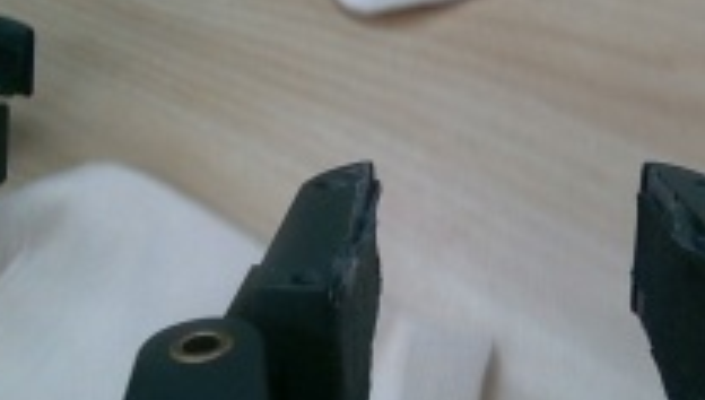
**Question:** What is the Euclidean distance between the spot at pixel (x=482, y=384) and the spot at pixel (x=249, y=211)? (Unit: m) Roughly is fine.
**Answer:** 0.08

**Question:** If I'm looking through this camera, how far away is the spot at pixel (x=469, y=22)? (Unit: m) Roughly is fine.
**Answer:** 0.22

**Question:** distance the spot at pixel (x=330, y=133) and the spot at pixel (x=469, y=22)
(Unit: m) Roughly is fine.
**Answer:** 0.06

